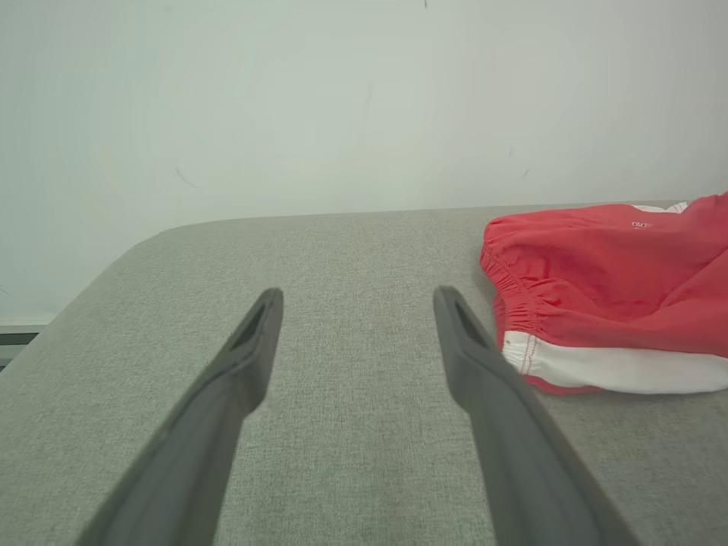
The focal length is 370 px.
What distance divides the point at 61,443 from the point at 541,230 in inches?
13.86

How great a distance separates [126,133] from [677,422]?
2.418 feet

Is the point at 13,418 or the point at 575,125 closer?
the point at 13,418

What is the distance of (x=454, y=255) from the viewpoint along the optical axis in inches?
13.87

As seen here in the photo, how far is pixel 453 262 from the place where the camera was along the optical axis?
1.122 ft

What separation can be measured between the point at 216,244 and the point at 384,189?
1.060 ft

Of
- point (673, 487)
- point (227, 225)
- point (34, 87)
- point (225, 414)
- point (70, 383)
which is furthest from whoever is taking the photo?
point (34, 87)

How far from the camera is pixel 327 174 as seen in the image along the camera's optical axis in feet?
2.048

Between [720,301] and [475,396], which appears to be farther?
[720,301]

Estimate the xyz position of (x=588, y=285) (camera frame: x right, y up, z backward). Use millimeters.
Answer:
(156, -9, -256)

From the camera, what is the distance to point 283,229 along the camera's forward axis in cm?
43.6

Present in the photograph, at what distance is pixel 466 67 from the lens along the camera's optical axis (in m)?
0.559

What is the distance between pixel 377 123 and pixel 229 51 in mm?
241

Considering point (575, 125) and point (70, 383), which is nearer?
point (70, 383)

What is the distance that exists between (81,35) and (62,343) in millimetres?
483

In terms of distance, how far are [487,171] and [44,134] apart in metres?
0.729

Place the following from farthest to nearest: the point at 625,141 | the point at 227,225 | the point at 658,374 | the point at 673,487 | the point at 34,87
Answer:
the point at 625,141
the point at 34,87
the point at 227,225
the point at 658,374
the point at 673,487

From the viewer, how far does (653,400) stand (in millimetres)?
213

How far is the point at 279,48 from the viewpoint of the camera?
536mm

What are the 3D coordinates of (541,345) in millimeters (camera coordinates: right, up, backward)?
(103, -42, -213)

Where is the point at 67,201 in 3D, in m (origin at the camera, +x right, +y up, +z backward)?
(-0.518, 0.126, -0.616)

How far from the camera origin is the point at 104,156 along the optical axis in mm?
587

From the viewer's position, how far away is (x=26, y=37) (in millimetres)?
504
